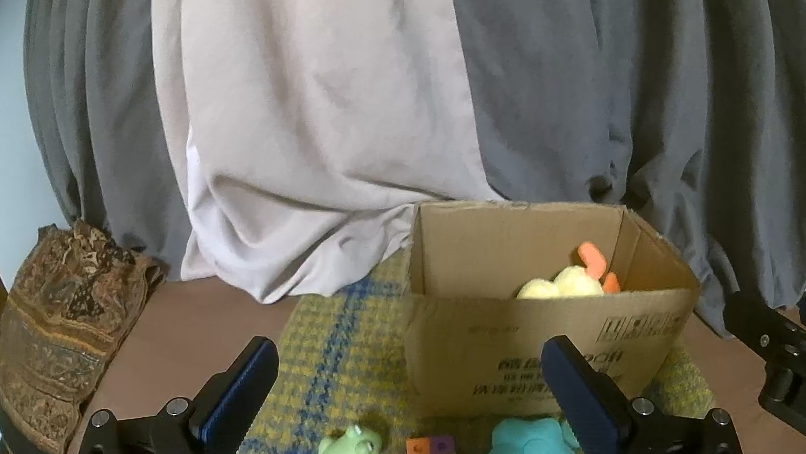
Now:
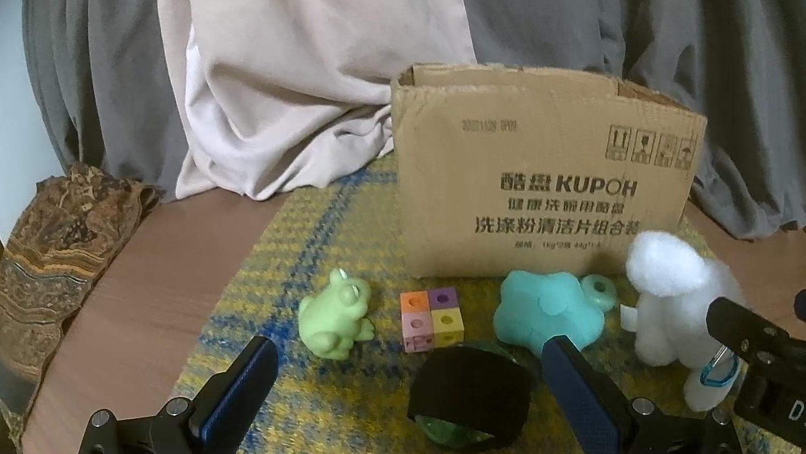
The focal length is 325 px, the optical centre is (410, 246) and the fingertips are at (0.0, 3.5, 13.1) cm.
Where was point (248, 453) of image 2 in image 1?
out of view
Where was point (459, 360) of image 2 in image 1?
out of view
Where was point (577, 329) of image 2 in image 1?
out of view
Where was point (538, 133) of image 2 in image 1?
[536, 332]
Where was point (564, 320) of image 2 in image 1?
out of view
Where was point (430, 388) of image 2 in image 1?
out of view
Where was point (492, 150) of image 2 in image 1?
[493, 345]
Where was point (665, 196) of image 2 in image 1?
[649, 354]
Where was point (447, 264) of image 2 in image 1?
[446, 410]
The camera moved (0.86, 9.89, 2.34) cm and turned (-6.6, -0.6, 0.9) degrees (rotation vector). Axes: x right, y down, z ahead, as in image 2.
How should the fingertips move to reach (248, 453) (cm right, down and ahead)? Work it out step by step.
Same point in image 1: out of view, so can't triangulate
Depth by eye ≈ 15.1 cm
Right of the camera ≈ -9.9 cm
Down from the camera ≈ 12.7 cm
From the fingertips = (right, down, depth) - fingertips = (-9.9, 12.7, 15.1) - (0.0, 3.5, 13.1) = (-9.9, 9.2, 2.0) cm
Between the fingers? no
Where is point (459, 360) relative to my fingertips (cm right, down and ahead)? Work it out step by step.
Same point in image 1: out of view, so can't triangulate
Depth by eye ≈ 14.0 cm
Right of the camera ≈ 2.2 cm
Down from the camera ≈ 5.2 cm
From the fingertips = (right, down, depth) - fingertips = (2.2, 5.2, 14.0) - (0.0, 3.5, 13.1) = (2.2, 1.7, 0.9) cm
Between the fingers? no
